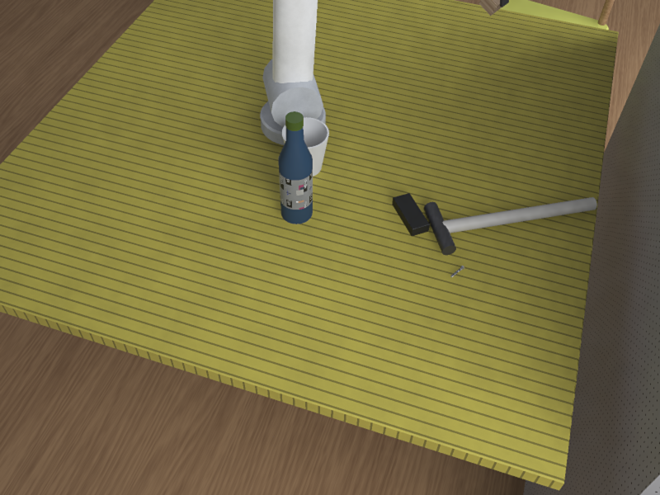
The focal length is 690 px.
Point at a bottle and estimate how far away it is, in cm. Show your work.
Position in the image: (295, 172)
Edges: (279, 167), (312, 167)
Size in pixels = 312 − 279 = 33 px
Physical size ≈ 5.7 cm
Distance from the camera = focal length × physical size ÷ size in pixels = 690 × 5.7 ÷ 33 = 119.2 cm
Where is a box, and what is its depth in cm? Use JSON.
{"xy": [410, 214], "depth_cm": 129.6}
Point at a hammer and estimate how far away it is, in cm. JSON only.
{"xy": [497, 219], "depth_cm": 129.1}
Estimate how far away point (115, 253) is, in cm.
124.9
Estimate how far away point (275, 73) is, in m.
1.353
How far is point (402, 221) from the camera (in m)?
1.313
